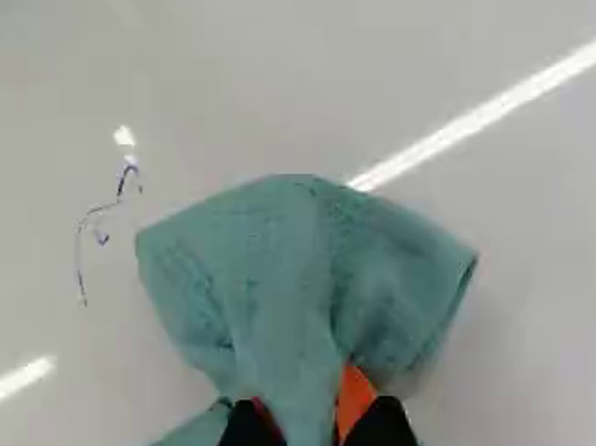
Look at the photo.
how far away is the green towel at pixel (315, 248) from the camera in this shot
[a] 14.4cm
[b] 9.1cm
[a]
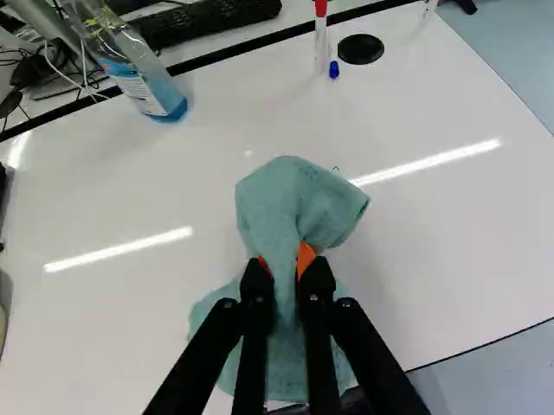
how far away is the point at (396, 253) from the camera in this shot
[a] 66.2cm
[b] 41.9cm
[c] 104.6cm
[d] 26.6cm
[d]
